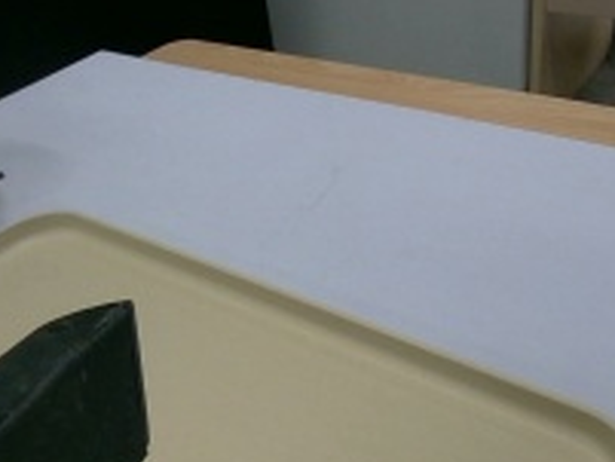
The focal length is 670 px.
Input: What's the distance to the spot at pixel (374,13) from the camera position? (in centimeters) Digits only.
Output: 157.9
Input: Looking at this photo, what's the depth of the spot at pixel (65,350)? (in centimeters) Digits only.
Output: 7.9
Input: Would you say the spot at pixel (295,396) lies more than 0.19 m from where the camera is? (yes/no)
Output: yes
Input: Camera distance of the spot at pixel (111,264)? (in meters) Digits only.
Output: 0.383
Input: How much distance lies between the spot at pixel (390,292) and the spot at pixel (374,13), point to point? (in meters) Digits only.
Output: 1.367
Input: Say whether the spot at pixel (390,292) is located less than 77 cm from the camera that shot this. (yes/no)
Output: yes
